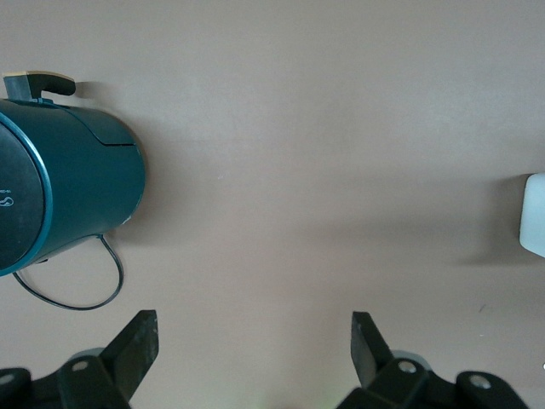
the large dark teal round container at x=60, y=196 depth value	37.0 cm
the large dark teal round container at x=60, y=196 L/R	left
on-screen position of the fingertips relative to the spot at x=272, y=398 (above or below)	above
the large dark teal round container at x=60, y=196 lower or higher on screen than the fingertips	higher
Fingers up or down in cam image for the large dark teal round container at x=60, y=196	up
